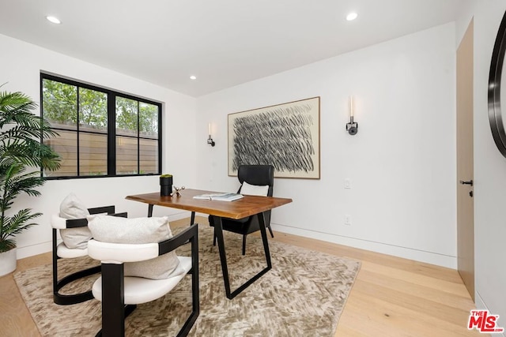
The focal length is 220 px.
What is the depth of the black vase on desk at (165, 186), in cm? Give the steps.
Endpoints: (166, 174), (166, 196)
Physical size ≈ 25.9 cm
Size in pixels = 196 - 174 = 22 px
Depth = focal length · physical size / size in pixels = 220 · 25.9 / 22 = 259.0 cm
